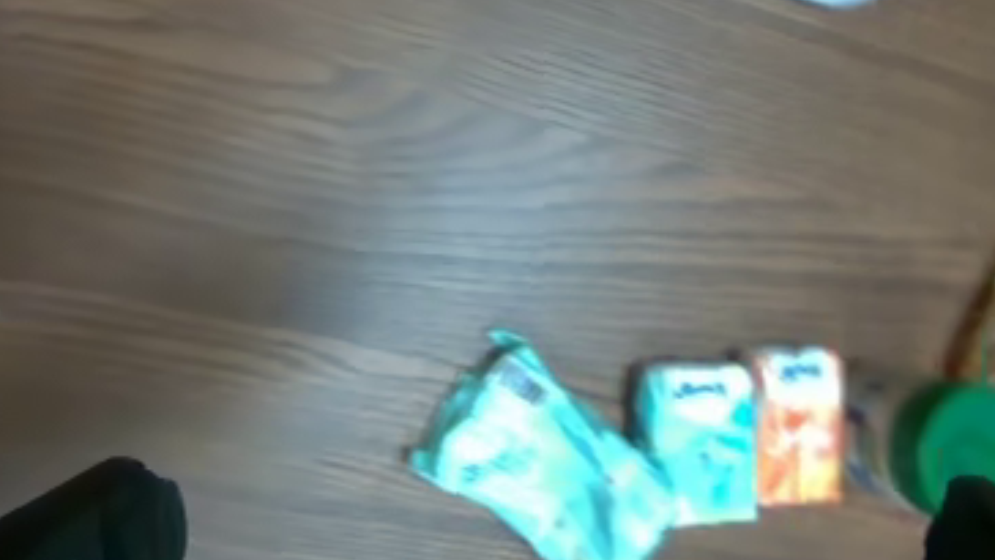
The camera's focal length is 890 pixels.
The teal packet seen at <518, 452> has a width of 6.4 centimeters.
